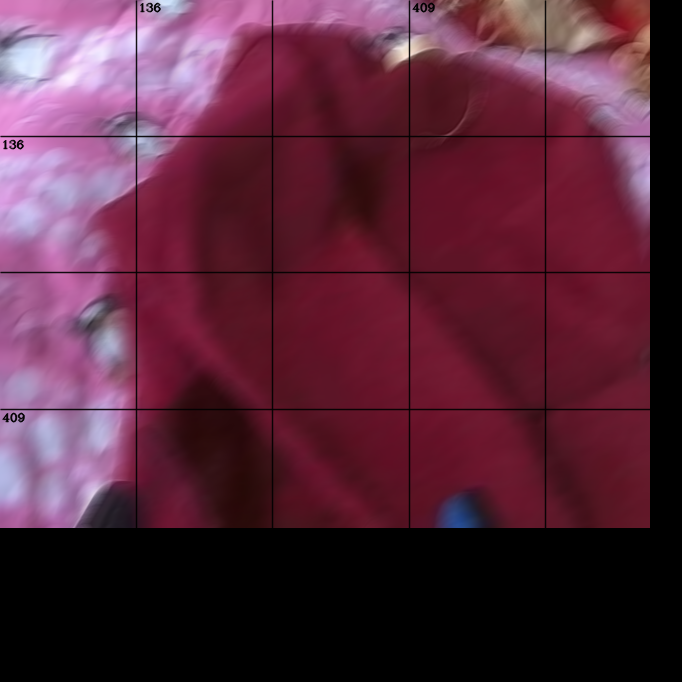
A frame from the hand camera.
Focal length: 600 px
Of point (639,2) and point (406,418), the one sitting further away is point (639,2).
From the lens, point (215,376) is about 27 centimeters away.
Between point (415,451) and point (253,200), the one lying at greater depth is point (253,200).
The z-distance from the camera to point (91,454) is 25 centimeters.
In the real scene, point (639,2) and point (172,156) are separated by 95 centimeters, point to point.
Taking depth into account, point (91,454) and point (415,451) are 15 centimeters apart.
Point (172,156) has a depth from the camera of 31 centimeters.
